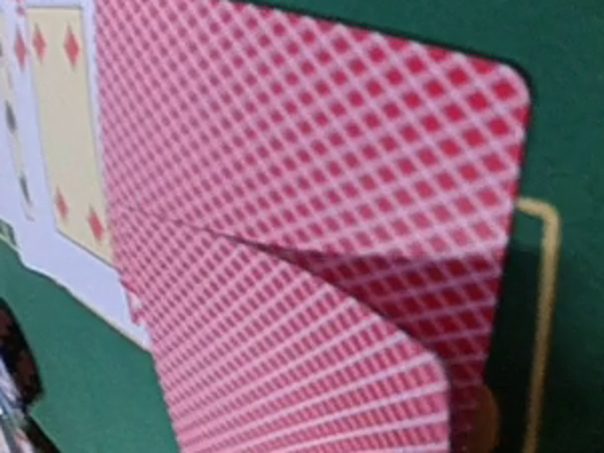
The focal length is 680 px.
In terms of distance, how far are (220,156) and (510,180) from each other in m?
0.049

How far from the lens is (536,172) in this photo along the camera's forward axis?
0.064 meters

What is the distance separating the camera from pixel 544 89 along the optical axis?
0.060m

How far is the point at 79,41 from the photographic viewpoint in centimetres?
12.7

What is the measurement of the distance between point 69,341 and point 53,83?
8.1 cm

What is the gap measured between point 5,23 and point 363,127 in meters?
0.120

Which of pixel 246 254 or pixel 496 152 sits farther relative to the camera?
pixel 246 254

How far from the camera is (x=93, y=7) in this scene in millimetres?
119

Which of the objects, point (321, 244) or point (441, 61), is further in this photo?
point (321, 244)

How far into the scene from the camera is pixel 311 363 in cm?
9.4

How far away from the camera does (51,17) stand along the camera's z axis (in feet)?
0.439

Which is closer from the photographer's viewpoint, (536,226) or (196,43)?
(536,226)

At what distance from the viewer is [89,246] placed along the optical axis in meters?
0.152

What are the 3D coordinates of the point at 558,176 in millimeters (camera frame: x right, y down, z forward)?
(25, -5, 62)

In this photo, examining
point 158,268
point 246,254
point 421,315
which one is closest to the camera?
point 421,315

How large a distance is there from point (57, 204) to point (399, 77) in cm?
11.3

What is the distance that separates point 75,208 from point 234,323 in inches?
2.47

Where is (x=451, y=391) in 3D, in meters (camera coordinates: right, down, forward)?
(0.017, 0.019, 0.075)

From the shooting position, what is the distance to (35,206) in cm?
17.3

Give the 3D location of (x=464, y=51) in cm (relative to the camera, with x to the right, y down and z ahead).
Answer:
(1.6, -1.8, 6.6)

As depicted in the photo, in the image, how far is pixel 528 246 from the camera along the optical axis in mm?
67

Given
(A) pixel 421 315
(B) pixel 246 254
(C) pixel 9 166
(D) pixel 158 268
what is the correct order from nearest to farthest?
(A) pixel 421 315 < (B) pixel 246 254 < (D) pixel 158 268 < (C) pixel 9 166

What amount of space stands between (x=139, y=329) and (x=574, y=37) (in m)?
0.116
